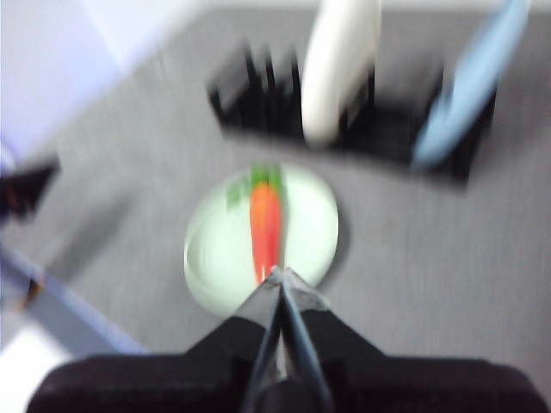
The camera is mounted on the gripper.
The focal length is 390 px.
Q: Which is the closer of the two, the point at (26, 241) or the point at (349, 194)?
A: point at (349, 194)
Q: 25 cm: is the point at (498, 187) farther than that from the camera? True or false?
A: true
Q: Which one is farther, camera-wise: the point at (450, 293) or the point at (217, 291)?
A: point at (217, 291)
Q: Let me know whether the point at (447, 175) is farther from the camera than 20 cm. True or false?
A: true
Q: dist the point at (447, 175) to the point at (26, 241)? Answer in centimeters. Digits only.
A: 63.5
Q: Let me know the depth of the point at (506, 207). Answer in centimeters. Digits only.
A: 44.7
